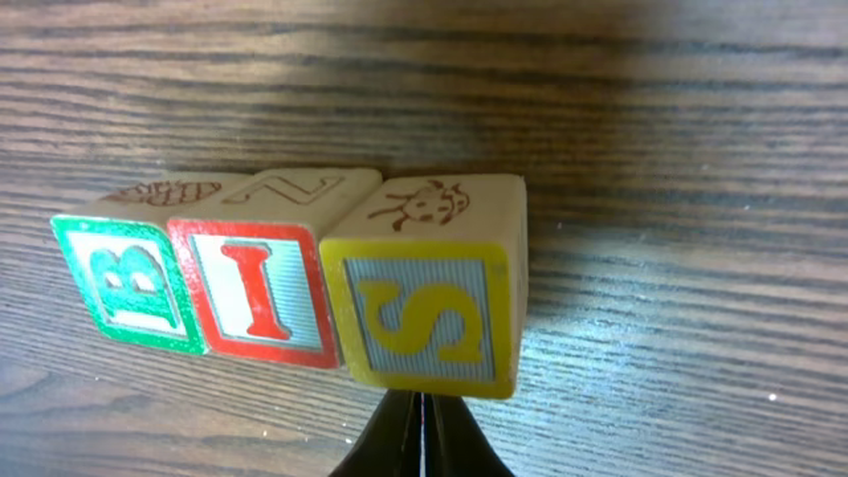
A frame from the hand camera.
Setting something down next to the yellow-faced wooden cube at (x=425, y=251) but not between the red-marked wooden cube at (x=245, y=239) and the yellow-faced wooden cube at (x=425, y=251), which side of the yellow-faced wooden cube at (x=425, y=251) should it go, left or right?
right
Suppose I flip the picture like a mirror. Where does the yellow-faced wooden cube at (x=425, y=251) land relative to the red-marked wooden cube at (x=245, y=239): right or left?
left
